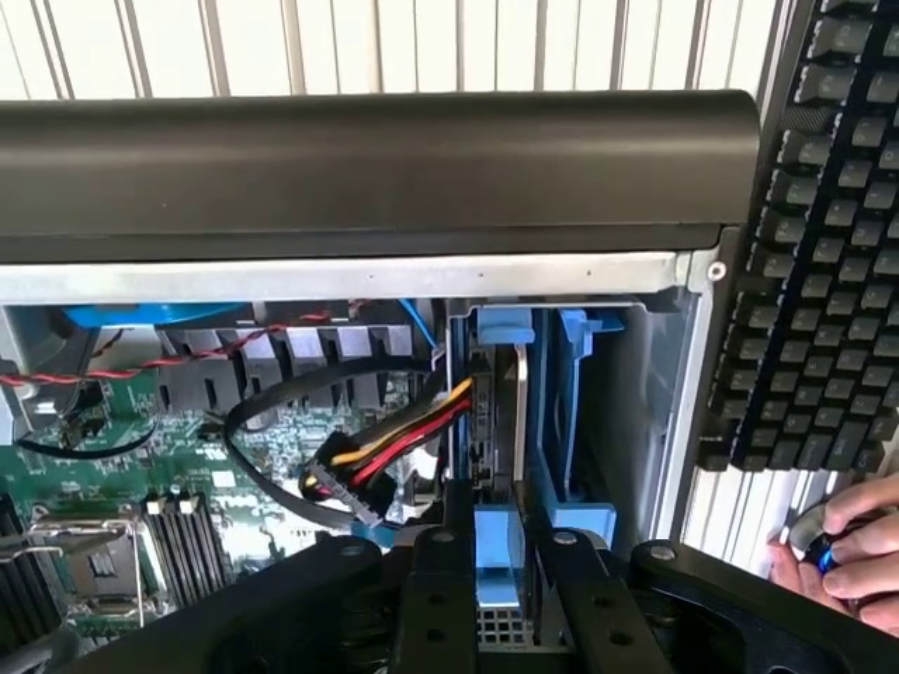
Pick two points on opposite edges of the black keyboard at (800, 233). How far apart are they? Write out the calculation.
Physical size ≈ 24.7 cm
Opposite edges: (798, 467), (803, 26)
Apparent size = √((803 - 798)² + (467 - 26)²) = 441 px
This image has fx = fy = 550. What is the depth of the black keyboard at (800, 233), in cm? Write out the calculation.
Distance = focal length × physical size / apparent size = 550 × 24.7 / 441 = 30.8 cm
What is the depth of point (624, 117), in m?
0.132
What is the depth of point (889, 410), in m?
0.331
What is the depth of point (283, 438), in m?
0.343
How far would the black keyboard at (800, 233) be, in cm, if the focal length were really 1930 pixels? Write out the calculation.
Distance = focal length × physical size / apparent size = 1930 × 24.7 / 441 = 108.1 cm
